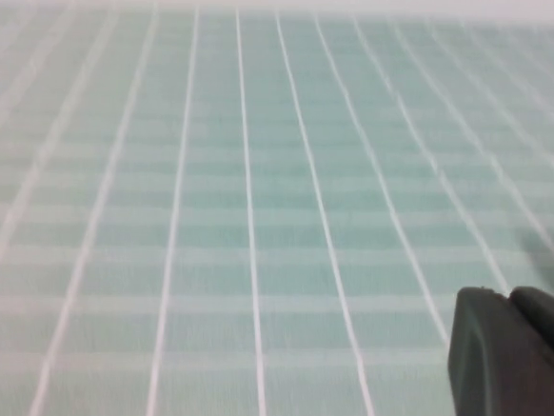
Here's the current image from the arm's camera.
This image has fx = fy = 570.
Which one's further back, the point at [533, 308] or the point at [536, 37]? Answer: point at [536, 37]
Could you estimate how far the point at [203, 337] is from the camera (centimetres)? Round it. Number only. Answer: 34
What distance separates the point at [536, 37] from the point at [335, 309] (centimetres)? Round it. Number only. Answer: 61
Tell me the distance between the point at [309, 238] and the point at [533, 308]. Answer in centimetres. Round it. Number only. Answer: 32
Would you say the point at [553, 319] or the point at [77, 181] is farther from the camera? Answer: point at [77, 181]
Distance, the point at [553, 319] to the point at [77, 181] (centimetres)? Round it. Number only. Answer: 43
